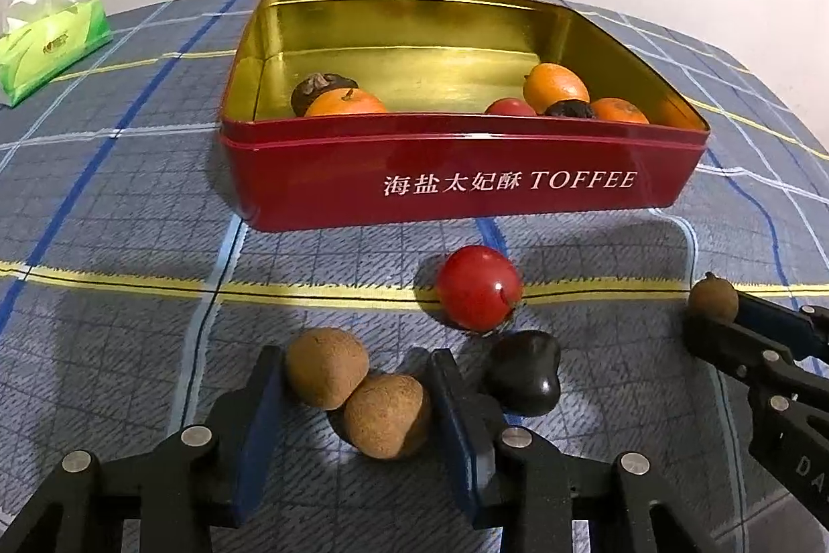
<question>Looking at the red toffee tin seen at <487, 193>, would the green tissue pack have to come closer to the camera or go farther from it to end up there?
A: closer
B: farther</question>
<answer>A</answer>
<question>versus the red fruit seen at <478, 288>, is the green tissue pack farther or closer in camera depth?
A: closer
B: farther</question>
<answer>B</answer>
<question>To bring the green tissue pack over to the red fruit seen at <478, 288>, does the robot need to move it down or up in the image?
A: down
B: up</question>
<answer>A</answer>
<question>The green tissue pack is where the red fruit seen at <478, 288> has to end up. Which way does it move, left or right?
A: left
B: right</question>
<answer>A</answer>
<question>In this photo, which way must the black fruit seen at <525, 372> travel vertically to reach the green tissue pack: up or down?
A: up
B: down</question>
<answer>A</answer>
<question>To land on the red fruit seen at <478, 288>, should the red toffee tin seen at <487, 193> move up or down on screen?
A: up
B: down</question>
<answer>B</answer>
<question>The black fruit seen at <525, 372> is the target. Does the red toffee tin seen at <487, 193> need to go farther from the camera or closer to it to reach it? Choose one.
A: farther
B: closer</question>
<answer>B</answer>
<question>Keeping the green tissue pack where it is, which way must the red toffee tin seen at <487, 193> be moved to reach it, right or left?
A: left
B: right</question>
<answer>A</answer>
